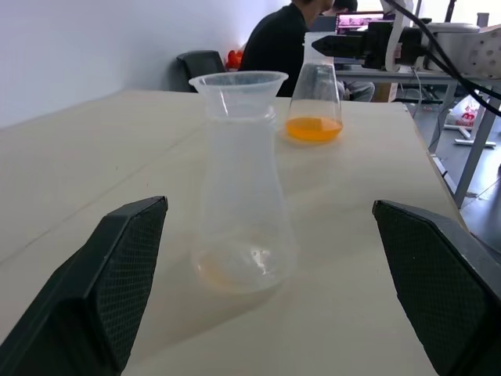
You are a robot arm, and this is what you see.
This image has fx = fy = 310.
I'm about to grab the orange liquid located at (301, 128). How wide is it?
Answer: ~0.035 m
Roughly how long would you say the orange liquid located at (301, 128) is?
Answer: ~0.081 m
